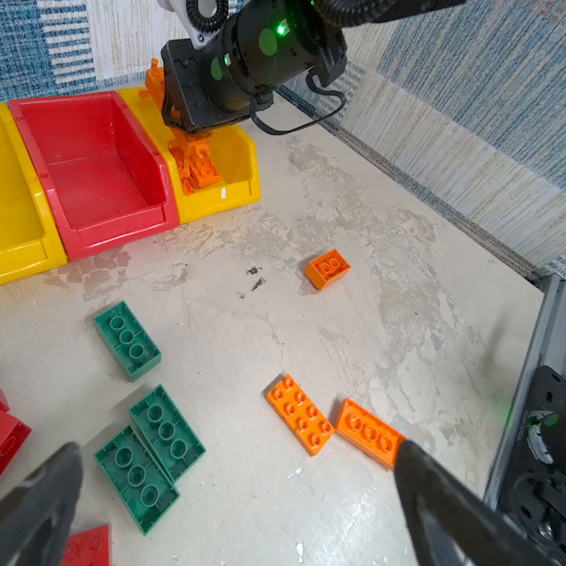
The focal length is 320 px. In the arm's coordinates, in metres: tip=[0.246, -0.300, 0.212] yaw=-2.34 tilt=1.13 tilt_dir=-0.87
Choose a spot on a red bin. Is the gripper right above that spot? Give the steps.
Red bin: at (96, 166)
Where the gripper would land: (184, 504)
Error right in the picture ≈ -0.149 m
Error up in the picture ≈ 0.350 m
Picture right, in the arm's axes = (cos(yaw), sin(yaw)) = (cos(-2.34), sin(-2.34)) = (-0.696, -0.718)
Picture up, in the arm's axes = (-sin(yaw), cos(yaw)) = (0.718, -0.696)
Move = error right · picture right + error up · picture up = -0.149 · (-0.696, -0.718) + 0.350 · (0.718, -0.696) = (0.355, -0.137) m
Goal = tip + move = (0.246, -0.300) + (0.355, -0.137) = (0.601, -0.437) m
Distance to move = √(0.355² + (-0.137)²) = 0.381 m
Lined up (within 0.02 m)? 0.381 ≥ 0.02, so no
